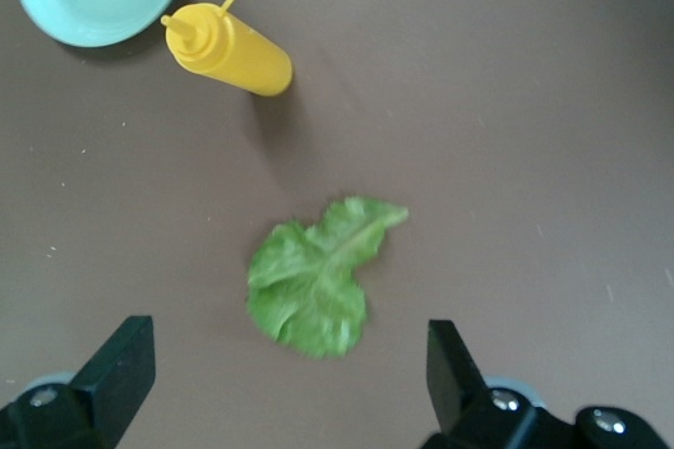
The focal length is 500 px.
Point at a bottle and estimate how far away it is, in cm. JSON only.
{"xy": [231, 55], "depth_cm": 33.9}
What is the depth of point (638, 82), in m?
0.399
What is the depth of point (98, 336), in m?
0.502
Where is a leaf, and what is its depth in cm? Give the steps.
Pixel: (318, 277)
Edge pixels: (287, 345), (345, 198)
Apparent size = √((345 − 287)² + (345 − 198)²) = 158 px
Actual size ≈ 14.6 cm
Depth = focal length × actual size / apparent size = 500 × 14.6 / 158 = 46.2 cm
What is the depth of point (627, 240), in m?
0.398
